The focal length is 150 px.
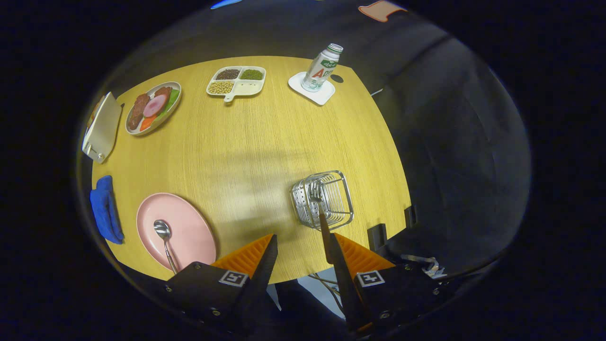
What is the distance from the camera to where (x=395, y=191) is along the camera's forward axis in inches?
17.26

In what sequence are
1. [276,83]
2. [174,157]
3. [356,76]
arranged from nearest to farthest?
[174,157] < [276,83] < [356,76]

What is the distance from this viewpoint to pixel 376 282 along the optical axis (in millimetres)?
58

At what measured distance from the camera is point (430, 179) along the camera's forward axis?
0.56m

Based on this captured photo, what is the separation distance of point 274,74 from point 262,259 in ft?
1.74

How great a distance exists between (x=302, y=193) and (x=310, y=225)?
0.08 m

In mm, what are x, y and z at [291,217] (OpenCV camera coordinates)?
(-31, 97, 311)

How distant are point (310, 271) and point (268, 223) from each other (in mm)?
166

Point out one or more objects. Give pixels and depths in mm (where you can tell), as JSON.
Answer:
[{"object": "wire cutlery holder", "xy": [326, 201]}, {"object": "bottle", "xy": [323, 67], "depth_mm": 300}, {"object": "spoon", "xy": [164, 237]}, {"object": "pink plate", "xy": [189, 227], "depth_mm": 222}]

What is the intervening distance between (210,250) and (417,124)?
35.40 inches

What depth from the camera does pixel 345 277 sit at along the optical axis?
0.08 m

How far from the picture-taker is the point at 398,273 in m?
0.06

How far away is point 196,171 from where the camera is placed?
0.26 m

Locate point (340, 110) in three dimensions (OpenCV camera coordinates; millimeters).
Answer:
(103, -232, 429)

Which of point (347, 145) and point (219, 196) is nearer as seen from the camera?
point (219, 196)

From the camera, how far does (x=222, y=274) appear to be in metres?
0.06

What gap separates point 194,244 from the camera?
0.22 m

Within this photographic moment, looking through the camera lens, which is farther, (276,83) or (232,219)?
(276,83)
